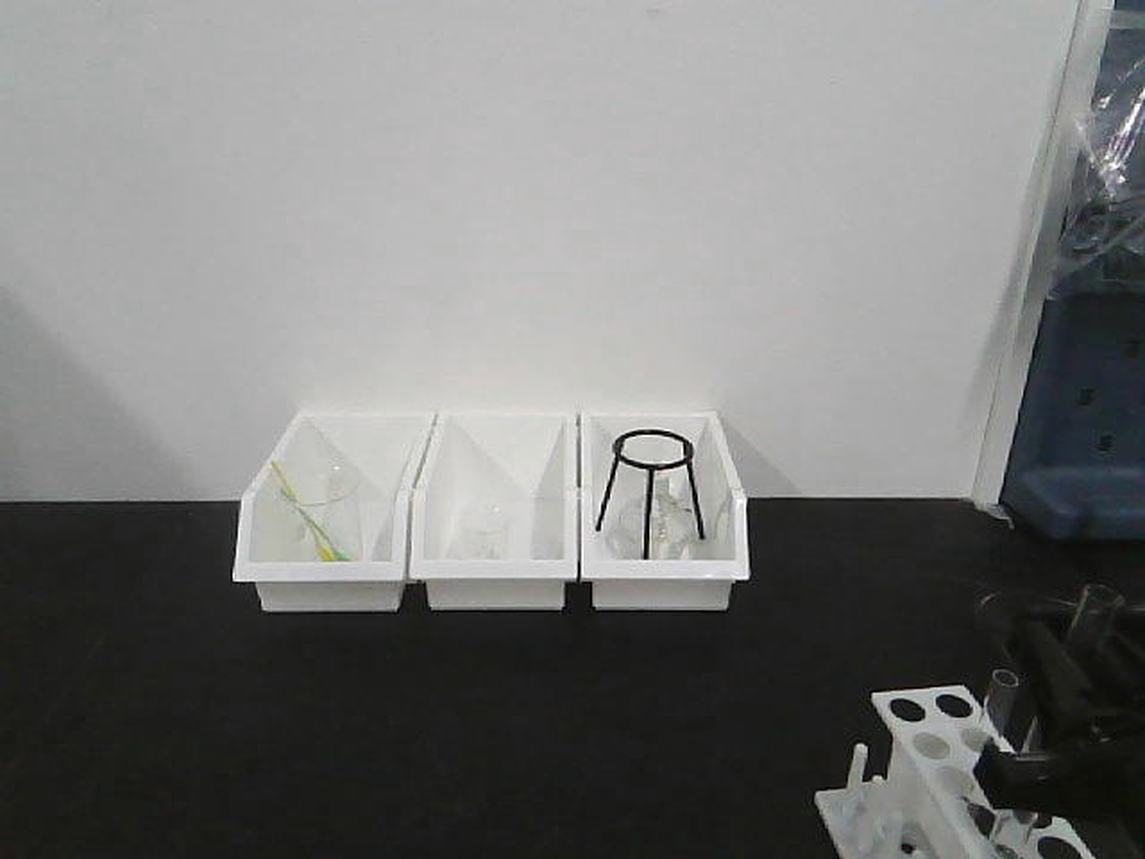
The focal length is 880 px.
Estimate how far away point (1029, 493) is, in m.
0.965
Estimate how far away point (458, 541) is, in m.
0.946
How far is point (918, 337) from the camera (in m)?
0.965
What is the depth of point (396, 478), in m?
1.007
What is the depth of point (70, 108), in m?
0.850
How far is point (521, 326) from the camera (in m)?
0.949
